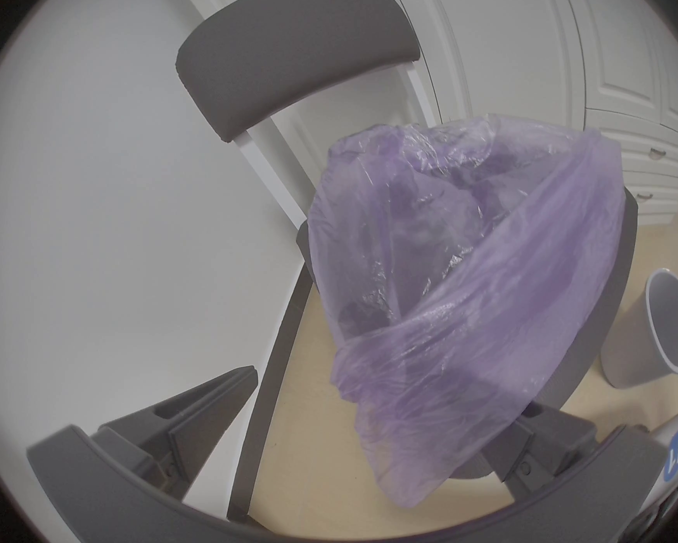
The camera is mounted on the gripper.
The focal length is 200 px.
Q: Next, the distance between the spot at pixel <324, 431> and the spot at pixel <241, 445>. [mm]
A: Roughly 277 mm in a straight line.
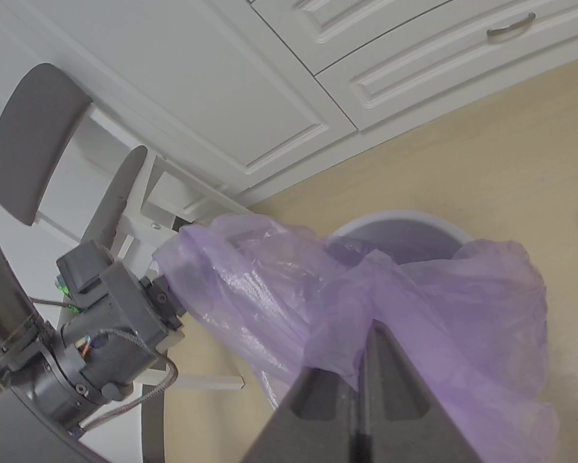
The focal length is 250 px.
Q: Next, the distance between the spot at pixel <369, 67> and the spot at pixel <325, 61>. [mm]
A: Roughly 88 mm in a straight line.
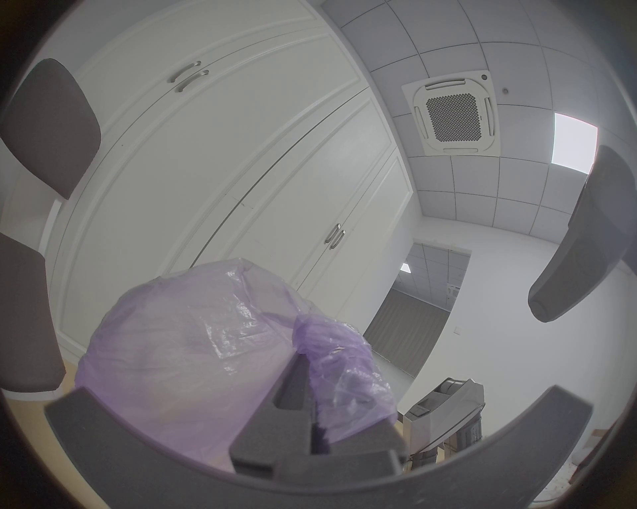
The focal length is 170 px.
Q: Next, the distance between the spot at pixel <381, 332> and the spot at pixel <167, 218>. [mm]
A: Roughly 7169 mm in a straight line.
